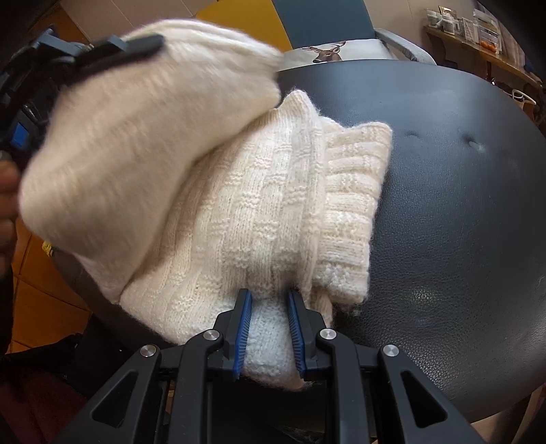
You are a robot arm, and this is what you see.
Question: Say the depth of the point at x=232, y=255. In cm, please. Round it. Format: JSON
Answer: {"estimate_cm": 12}

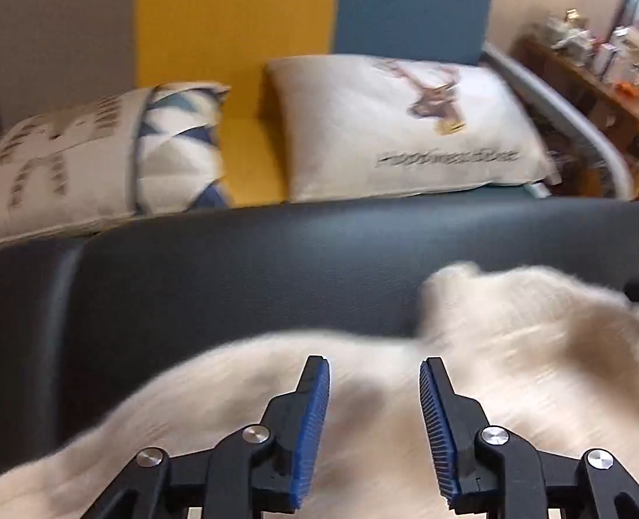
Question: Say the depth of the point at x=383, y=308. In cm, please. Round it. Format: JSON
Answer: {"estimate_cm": 22}

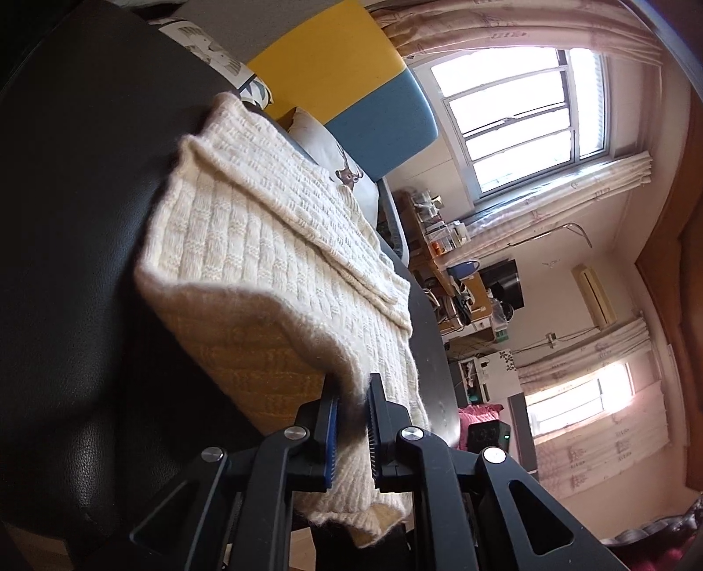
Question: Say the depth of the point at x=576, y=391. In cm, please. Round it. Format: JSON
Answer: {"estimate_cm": 213}

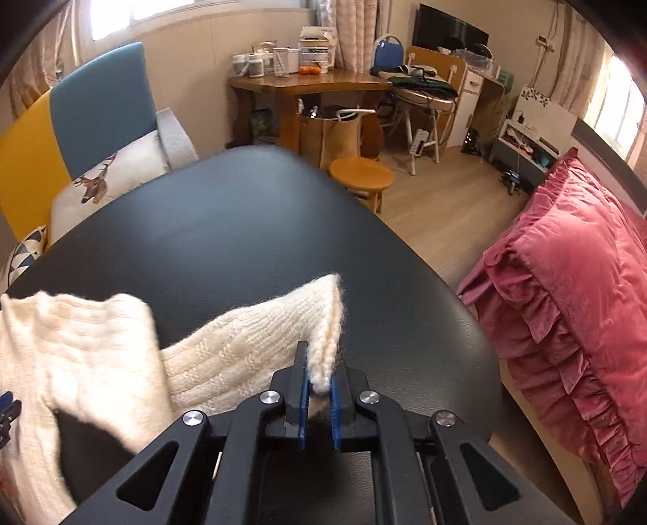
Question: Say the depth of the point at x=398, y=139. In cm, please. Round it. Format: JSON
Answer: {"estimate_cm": 134}

